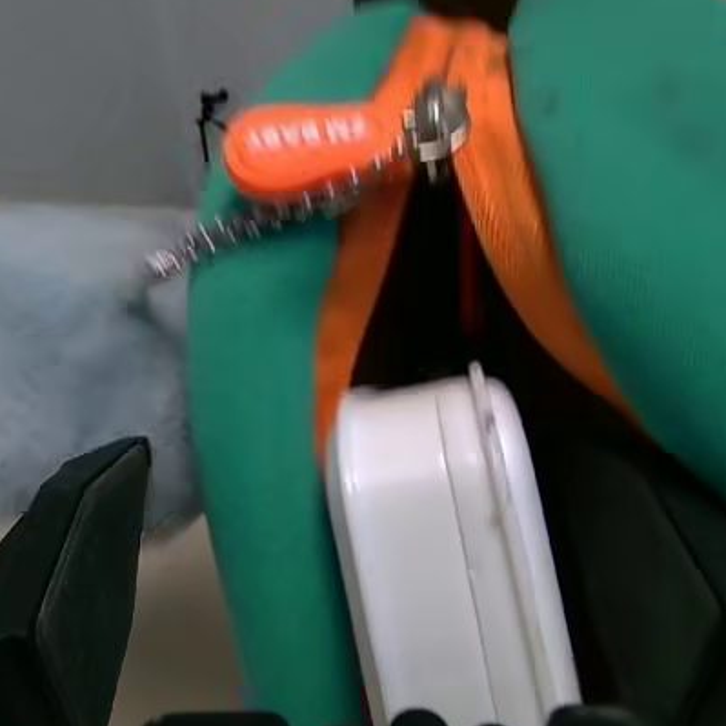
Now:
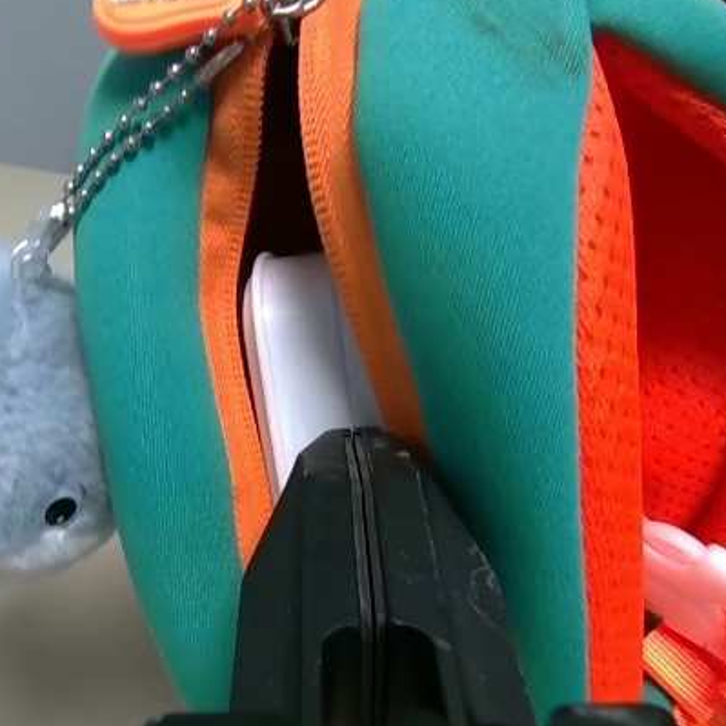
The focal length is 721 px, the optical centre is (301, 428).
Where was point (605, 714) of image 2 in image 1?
on the gripper
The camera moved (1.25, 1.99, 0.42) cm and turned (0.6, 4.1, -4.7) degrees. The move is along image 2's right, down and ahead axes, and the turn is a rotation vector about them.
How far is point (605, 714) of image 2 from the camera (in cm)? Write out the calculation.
Match in image 1: it moves with the camera, so can't triangulate
Depth by eye ≈ 6.2 cm
